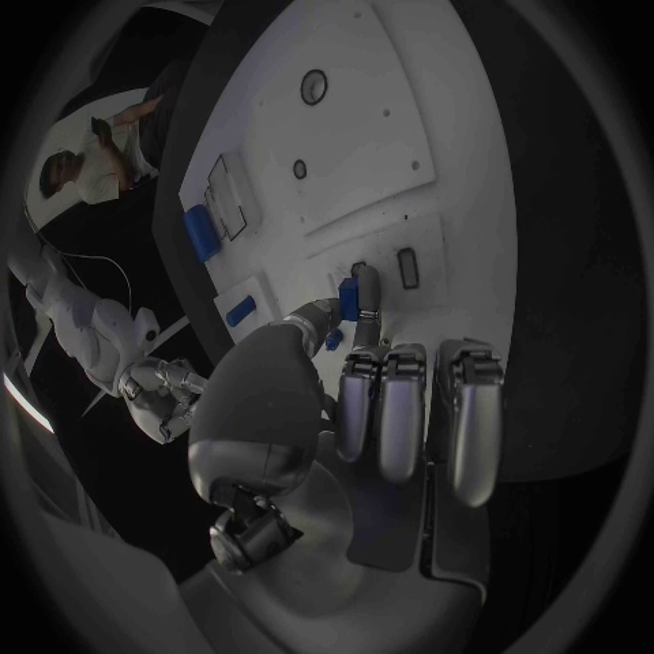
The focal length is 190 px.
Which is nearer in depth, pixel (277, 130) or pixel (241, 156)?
That would be pixel (277, 130).
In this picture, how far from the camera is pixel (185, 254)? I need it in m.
Pixel (185, 254) sits about 0.326m away.
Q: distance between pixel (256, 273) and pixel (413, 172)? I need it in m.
Best guess: 0.178m.
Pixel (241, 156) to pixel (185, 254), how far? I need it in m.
That's roughly 0.290m.
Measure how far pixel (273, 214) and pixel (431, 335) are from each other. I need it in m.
My estimate is 0.169m.
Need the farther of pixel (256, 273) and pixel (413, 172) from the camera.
The more distant is pixel (256, 273).
